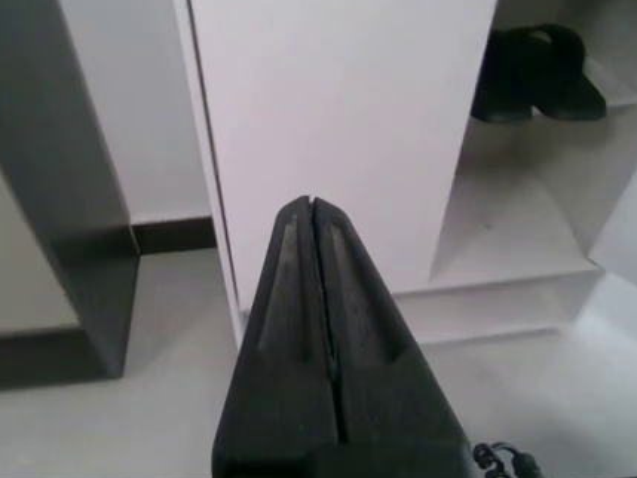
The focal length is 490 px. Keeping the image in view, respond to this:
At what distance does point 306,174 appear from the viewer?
0.483 meters

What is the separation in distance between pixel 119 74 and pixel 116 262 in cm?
27.0

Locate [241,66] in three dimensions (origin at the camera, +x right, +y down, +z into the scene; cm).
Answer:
(-6.4, -14.1, 39.5)

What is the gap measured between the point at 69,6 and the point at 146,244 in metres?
0.401

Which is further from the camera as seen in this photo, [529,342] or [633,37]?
[529,342]

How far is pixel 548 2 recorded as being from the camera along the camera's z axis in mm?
686

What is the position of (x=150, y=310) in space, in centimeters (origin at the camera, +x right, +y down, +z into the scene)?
(-27.2, 11.7, 76.9)

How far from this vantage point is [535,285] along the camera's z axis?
2.457ft

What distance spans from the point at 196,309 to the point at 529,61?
1.880 feet

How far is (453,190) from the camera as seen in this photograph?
2.497 ft

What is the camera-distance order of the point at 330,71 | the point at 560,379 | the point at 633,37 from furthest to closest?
1. the point at 560,379
2. the point at 633,37
3. the point at 330,71

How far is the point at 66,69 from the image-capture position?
575 mm

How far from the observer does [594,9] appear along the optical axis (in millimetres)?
629

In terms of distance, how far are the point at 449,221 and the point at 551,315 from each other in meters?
0.198

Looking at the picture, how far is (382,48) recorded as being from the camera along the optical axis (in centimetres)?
41.1

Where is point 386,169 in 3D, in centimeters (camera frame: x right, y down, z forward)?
(6.6, -6.8, 49.8)

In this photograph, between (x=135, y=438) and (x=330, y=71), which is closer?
(x=330, y=71)

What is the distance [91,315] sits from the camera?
1.919ft

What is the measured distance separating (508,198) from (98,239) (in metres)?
0.591

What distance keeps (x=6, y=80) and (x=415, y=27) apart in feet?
1.200

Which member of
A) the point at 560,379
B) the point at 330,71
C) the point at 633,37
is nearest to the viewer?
the point at 330,71

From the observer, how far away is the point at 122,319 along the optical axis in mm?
711

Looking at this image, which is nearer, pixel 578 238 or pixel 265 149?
pixel 265 149
